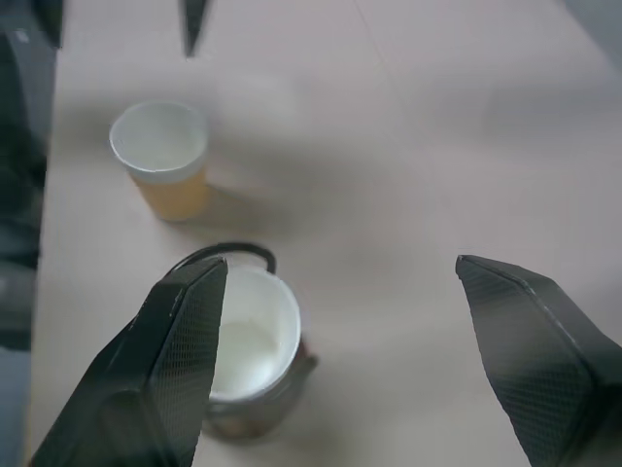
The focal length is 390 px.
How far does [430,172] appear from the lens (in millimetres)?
423

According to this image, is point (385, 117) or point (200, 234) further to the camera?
point (385, 117)

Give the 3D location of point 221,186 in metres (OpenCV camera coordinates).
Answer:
(-0.083, -0.046, 0.374)

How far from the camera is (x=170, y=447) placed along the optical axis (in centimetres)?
6.4

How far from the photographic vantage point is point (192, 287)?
7.8 centimetres

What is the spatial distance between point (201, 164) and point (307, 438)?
22.2 cm

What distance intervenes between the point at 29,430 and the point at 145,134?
228 millimetres

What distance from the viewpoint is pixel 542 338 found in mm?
68

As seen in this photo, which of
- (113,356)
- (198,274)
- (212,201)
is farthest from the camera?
(212,201)

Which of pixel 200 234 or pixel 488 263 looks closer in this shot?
pixel 488 263

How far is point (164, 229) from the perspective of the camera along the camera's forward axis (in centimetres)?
34.6

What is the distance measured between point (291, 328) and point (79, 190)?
0.256 metres

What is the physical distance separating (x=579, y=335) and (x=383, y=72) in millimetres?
492

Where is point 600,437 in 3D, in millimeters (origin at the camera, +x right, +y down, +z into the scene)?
(47, 32, 60)

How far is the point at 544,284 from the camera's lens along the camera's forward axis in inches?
2.98

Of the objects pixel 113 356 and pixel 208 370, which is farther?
pixel 208 370

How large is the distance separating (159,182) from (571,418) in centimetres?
28.9

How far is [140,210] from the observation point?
1.152 feet

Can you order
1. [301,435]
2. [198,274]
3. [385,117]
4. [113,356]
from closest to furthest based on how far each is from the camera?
1. [113,356]
2. [198,274]
3. [301,435]
4. [385,117]

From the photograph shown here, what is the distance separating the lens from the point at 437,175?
0.422m

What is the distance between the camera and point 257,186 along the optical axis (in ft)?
1.245

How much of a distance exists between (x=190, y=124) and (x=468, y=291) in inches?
10.69

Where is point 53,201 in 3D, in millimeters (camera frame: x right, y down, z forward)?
(-228, -28, 343)
